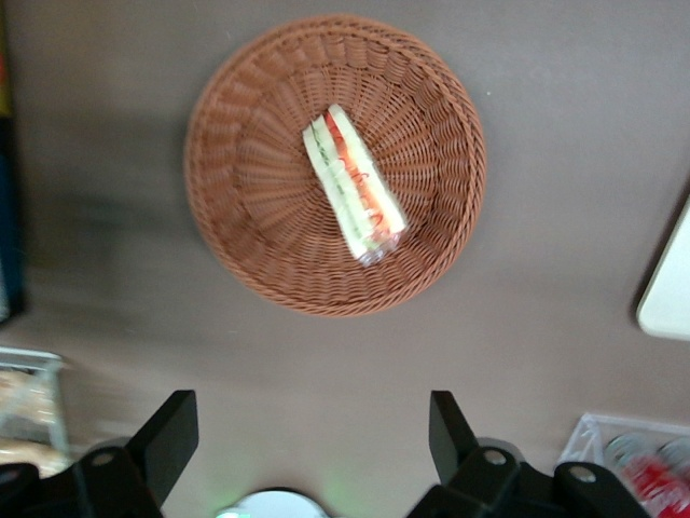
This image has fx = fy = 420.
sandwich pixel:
column 354, row 183
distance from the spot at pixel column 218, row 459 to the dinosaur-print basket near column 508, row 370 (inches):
Not in frame.
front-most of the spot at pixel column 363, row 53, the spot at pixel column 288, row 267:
spot at pixel column 363, row 53
